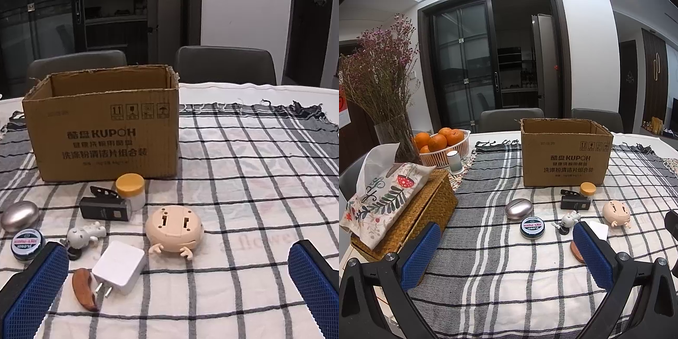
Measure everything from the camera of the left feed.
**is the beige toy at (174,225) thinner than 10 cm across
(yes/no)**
Yes

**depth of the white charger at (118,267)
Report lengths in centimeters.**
~27.2 cm

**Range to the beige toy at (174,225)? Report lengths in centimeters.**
~30.5 cm

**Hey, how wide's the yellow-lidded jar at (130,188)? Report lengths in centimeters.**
~3.7 cm

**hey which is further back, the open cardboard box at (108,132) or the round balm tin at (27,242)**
The open cardboard box

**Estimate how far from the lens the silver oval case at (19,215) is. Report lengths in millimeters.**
~321 mm

